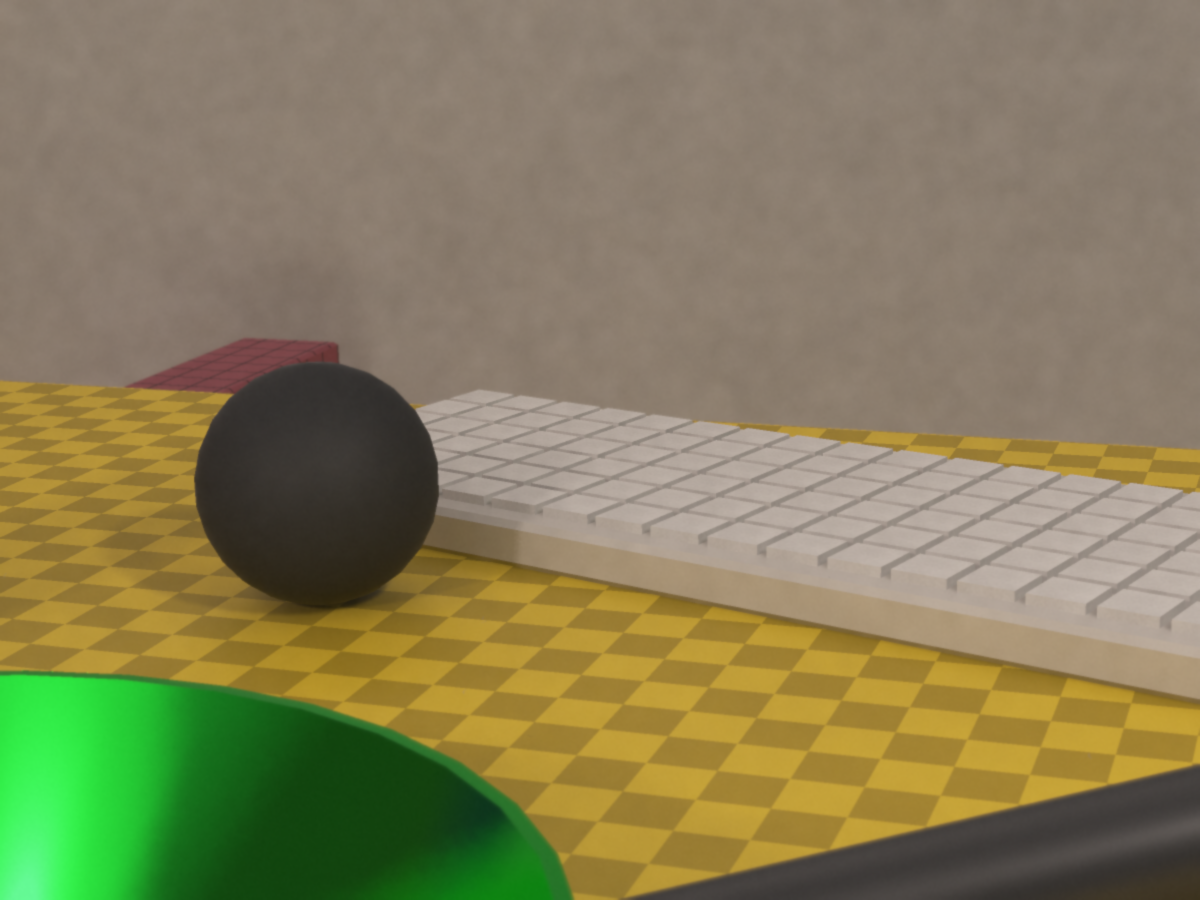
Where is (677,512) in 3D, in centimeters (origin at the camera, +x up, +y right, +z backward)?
(-1.8, 2.2, -62.7)

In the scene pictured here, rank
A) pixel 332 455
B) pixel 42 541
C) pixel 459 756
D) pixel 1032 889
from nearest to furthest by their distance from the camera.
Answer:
pixel 1032 889 → pixel 459 756 → pixel 332 455 → pixel 42 541

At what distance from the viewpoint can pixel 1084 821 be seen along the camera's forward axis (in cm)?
31.4

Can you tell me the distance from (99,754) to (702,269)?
7.614 ft

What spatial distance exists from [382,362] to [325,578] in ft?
7.081

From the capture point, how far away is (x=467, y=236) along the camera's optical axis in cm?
268.6

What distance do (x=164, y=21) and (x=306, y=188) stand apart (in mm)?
259

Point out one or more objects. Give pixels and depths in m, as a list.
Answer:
- ball (316, 483): 0.566 m

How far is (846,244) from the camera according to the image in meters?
2.704

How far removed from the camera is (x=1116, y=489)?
641 millimetres

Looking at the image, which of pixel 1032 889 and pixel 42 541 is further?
pixel 42 541

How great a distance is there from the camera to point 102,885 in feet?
1.330

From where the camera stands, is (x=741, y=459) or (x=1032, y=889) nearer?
(x=1032, y=889)

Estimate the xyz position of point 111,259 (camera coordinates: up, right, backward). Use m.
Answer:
(0.234, -0.600, -2.678)

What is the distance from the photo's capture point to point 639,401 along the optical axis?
9.005 feet

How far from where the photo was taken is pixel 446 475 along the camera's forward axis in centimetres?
66.8

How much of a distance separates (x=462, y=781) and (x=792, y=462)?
32.4 centimetres

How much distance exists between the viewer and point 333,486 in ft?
1.858
